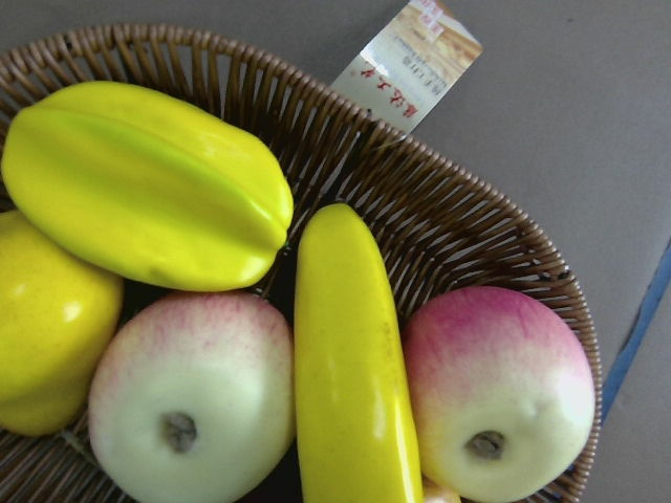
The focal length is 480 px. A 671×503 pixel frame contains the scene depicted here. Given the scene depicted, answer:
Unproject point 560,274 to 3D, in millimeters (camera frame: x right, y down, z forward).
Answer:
(96, 10, 209)

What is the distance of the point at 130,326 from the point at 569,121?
0.229 meters

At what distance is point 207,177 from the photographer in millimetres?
161

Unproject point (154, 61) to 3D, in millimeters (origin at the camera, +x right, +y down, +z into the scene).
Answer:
(-70, -73, 186)

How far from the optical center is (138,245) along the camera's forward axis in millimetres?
161

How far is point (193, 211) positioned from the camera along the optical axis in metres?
0.163

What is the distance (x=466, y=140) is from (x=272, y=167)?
0.109 metres

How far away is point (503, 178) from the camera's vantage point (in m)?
0.248

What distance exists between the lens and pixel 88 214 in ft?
0.521

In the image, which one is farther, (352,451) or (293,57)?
(293,57)

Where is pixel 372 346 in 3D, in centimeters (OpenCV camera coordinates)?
(1.2, 3.2, 16.2)

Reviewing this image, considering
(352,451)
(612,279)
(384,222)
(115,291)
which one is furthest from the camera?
(612,279)

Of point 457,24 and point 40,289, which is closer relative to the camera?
point 40,289

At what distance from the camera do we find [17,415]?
17.8cm

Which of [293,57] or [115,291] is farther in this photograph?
[293,57]

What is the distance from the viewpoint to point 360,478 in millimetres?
147

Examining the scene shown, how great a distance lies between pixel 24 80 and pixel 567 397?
22.7cm

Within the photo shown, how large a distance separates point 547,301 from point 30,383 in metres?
0.204

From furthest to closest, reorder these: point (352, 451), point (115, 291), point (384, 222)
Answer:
point (384, 222)
point (115, 291)
point (352, 451)

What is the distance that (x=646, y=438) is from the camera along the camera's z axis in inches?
10.59

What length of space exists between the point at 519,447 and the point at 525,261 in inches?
3.19

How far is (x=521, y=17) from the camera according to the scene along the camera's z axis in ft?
0.799

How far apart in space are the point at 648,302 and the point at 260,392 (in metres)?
0.222
